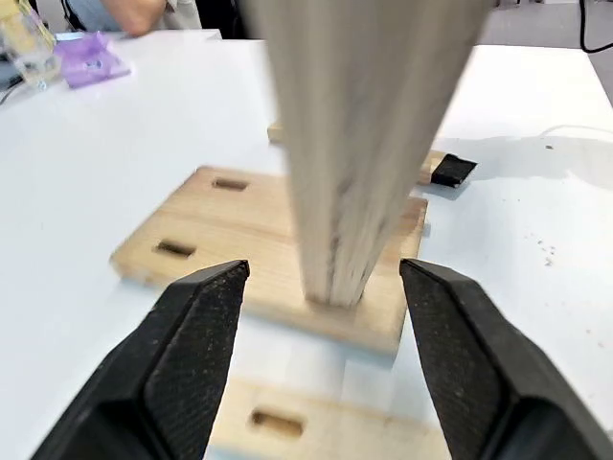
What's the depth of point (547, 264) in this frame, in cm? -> 22.8cm
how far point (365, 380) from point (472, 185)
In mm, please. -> 223mm
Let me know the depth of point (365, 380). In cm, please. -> 17.5cm
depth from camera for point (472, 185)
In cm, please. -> 29.1cm
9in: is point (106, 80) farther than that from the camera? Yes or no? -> yes
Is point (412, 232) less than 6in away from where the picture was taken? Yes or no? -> no
